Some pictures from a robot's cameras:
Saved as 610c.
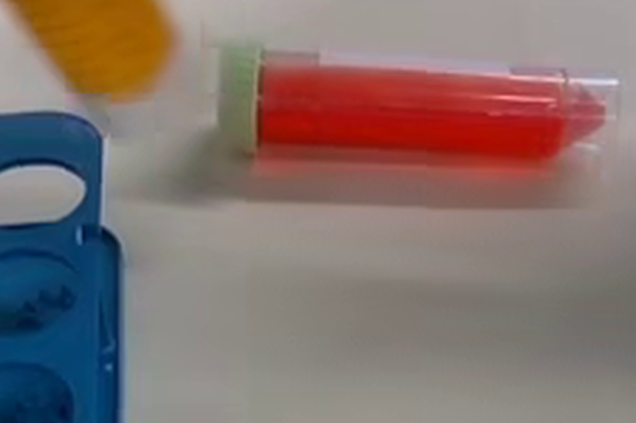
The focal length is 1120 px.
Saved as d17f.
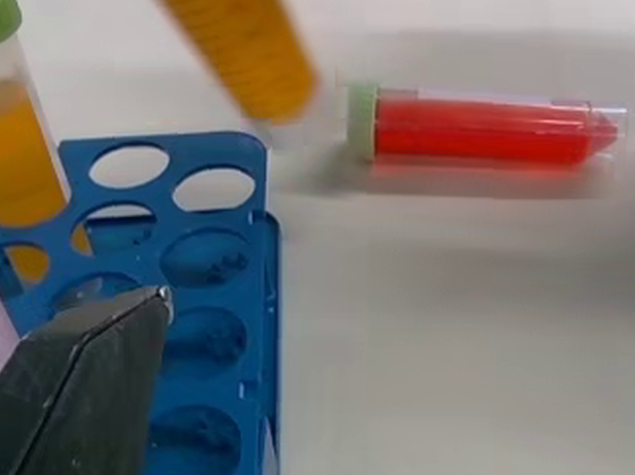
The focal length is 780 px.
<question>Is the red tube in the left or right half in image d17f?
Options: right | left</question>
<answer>right</answer>
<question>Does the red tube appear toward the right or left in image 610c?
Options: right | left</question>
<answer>right</answer>
